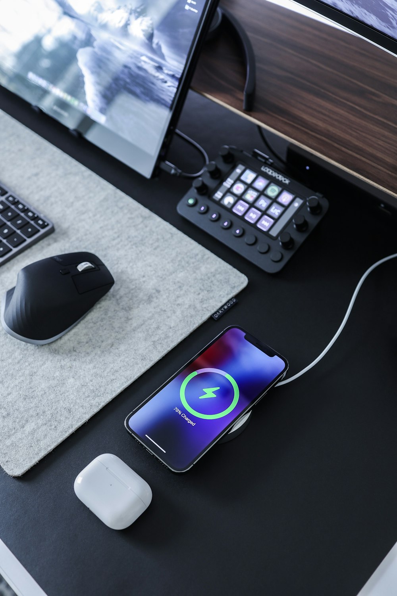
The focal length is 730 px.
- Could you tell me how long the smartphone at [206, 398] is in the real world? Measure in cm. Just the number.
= 13.2
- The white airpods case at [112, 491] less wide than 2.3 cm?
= no
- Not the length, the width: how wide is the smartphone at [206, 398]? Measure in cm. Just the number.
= 6.4
